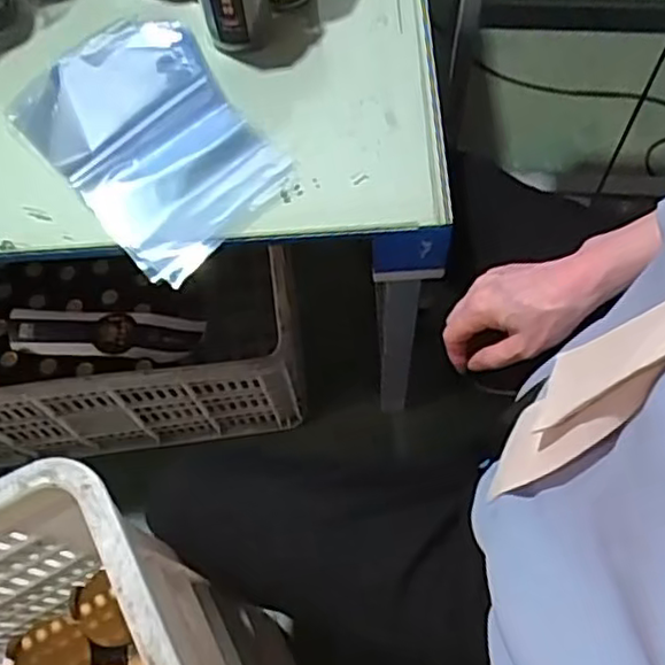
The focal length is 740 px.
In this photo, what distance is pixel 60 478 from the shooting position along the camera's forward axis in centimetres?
45.9

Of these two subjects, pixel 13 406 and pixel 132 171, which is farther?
pixel 13 406

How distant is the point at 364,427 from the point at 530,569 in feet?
2.445

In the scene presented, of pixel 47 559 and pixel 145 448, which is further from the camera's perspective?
pixel 145 448

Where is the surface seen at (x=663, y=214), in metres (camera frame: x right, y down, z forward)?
(0.246, -0.088, 0.555)

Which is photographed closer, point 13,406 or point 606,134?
point 13,406

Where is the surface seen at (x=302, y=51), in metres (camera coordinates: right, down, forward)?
(-0.030, -0.279, 0.749)

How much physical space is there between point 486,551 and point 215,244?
349mm

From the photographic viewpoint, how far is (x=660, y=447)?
0.302m

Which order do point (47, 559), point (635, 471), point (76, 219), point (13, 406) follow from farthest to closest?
point (13, 406) > point (76, 219) > point (47, 559) > point (635, 471)

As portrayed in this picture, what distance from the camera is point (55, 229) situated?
66.5cm

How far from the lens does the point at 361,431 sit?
1212mm

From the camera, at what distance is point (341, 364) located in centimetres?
114.5

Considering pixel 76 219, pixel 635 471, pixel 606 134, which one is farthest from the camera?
pixel 606 134

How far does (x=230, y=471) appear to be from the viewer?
1155 millimetres

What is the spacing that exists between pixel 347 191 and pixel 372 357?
1.637 feet

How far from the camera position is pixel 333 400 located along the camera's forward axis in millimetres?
1178

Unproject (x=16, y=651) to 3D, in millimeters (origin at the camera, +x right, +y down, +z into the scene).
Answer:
(-271, 274, 631)

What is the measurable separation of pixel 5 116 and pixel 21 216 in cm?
12.1

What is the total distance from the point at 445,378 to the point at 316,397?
0.237 meters

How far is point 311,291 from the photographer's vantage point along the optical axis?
103.9cm

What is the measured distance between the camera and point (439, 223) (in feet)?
2.160

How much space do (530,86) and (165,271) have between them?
103.7cm
